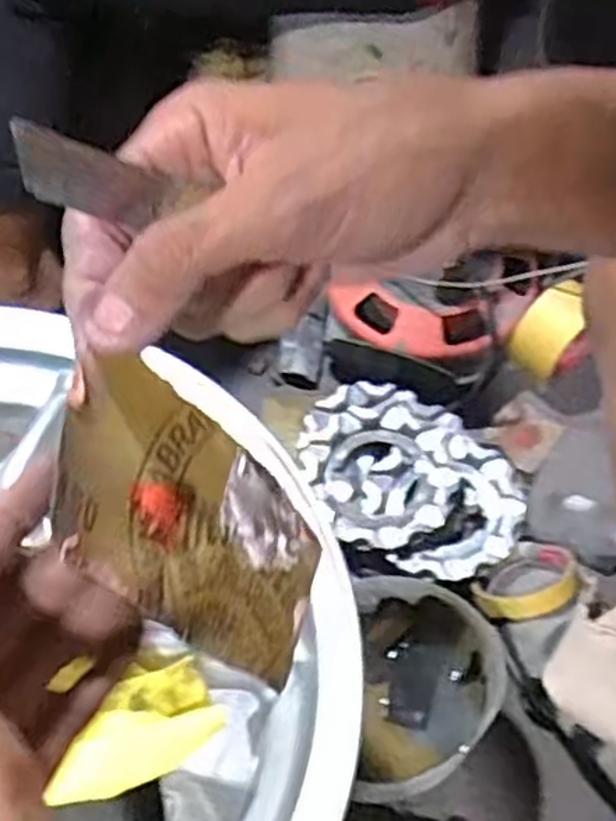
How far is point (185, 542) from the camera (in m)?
0.26
